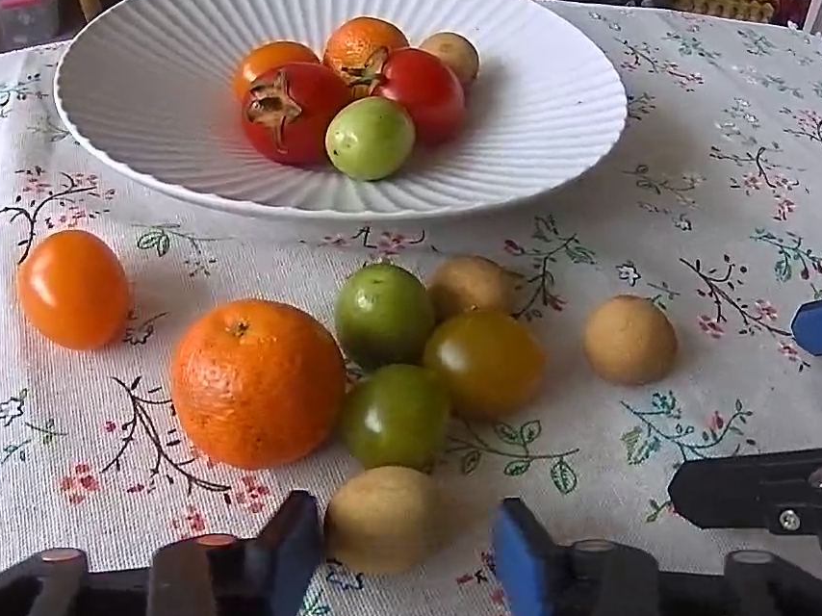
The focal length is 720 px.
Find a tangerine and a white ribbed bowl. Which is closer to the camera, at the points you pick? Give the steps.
Tangerine: pixel (258, 375), depth ~ 15.2 cm
White ribbed bowl: pixel (145, 97), depth ~ 23.4 cm
Compare the depths: 15.2 < 23.4
Closer: tangerine
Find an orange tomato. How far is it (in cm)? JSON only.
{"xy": [70, 284], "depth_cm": 17.8}
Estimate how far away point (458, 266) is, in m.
0.198
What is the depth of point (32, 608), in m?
0.076
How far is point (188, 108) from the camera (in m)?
0.243
